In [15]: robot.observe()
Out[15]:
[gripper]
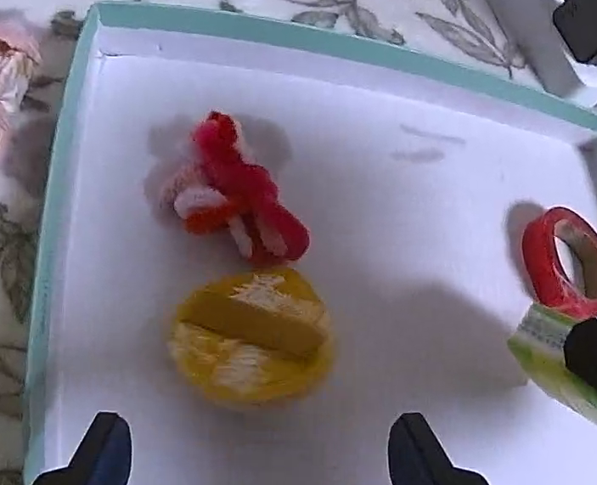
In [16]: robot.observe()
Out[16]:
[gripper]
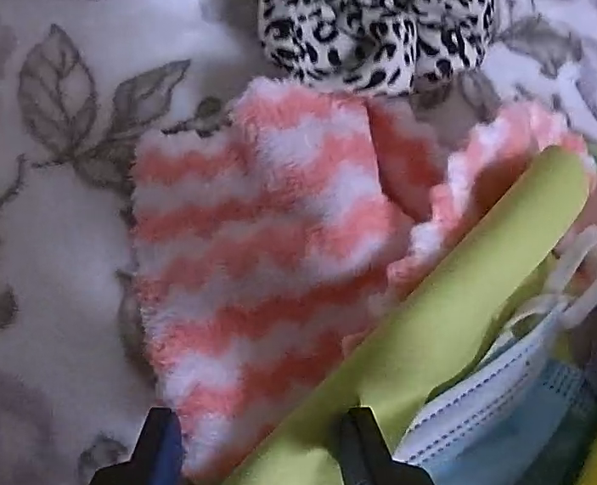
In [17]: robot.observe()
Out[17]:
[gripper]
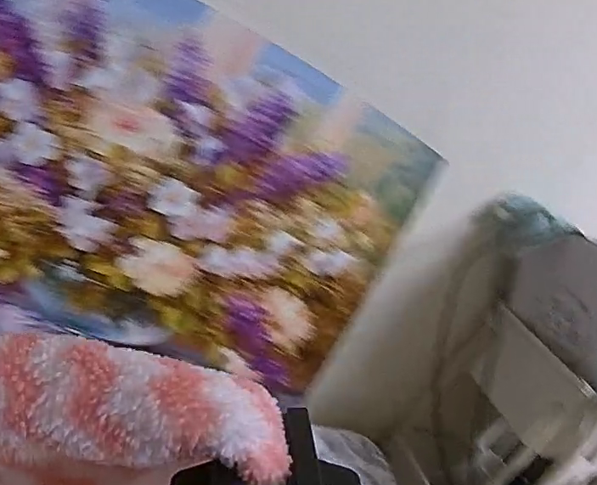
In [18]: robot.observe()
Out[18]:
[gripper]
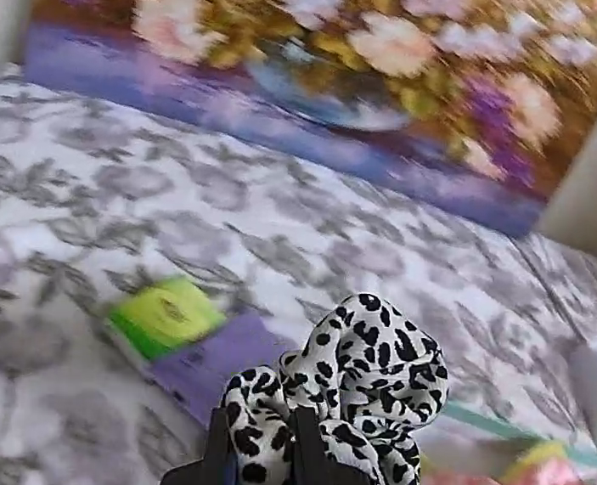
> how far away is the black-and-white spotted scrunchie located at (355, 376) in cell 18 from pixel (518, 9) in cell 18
I'd say 0.439 meters.
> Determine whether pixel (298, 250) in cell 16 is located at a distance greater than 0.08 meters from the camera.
yes
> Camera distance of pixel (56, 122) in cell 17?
0.437 meters, roughly.
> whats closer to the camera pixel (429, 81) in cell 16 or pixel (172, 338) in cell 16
Pixel (172, 338) in cell 16, by the look of it.
